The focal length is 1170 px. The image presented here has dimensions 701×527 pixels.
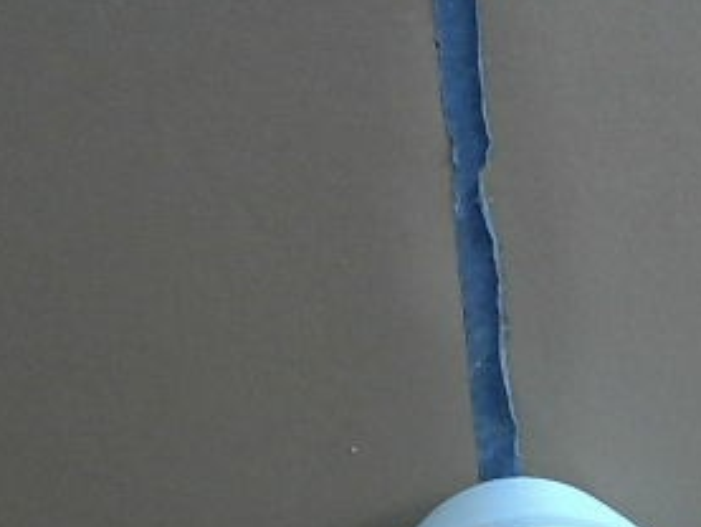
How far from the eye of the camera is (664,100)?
0.246 meters

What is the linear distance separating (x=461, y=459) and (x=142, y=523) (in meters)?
0.071

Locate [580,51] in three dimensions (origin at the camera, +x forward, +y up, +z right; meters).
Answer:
(0.247, 0.045, 0.049)

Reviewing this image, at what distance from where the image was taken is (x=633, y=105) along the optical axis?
24.7cm

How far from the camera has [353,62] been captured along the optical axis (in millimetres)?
252

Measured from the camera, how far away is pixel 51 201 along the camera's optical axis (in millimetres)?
260

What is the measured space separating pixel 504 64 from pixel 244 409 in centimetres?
9.3

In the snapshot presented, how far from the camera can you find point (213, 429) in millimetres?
258

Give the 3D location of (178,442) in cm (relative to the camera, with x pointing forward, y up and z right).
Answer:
(25.9, -3.9, -3.7)

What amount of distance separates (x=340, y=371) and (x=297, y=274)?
23 millimetres

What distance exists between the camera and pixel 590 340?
0.249 metres

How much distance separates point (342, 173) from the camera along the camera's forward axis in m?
0.253

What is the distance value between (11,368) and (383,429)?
8.2cm

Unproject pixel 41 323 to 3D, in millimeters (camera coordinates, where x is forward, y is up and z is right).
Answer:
(261, -13, -66)

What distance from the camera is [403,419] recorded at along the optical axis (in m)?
0.254

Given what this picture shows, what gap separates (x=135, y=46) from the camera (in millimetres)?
257

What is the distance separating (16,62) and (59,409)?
2.94 inches

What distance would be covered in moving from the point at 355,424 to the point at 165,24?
0.094m
